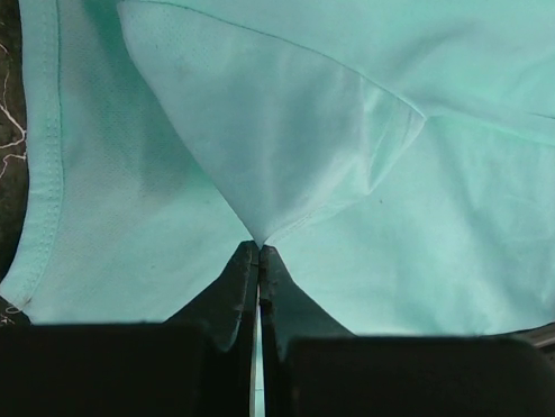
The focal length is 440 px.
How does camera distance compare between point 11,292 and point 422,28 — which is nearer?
point 11,292

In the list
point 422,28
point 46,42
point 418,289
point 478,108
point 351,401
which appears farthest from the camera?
point 418,289

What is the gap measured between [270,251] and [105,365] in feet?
0.323

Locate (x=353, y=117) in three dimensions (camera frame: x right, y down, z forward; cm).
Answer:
(4.0, -4.8, 23.2)

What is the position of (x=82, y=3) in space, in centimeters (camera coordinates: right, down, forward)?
(-7.8, -8.2, 16.9)

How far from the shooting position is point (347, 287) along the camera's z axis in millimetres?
327

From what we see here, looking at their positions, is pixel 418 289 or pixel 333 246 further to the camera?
pixel 418 289

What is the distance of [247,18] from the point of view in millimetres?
202

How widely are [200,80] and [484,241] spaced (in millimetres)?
301

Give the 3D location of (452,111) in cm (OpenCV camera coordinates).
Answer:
(11.5, -6.4, 29.0)

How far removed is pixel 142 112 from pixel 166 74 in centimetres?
2.6

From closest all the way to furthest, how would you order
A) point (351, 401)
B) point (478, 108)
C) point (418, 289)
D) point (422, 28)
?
point (351, 401)
point (422, 28)
point (478, 108)
point (418, 289)

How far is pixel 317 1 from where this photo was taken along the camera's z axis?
21.4 centimetres

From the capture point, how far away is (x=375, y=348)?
3.4cm

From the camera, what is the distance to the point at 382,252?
12.93 inches

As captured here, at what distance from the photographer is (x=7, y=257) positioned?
0.203m

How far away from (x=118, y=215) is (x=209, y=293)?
0.139m

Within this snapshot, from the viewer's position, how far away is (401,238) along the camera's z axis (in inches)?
13.05

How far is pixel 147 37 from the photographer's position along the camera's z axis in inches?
6.97

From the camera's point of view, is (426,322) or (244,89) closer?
(244,89)

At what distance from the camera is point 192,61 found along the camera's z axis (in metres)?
0.190

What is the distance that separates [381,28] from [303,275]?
16.3cm

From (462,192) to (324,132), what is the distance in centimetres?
17.1
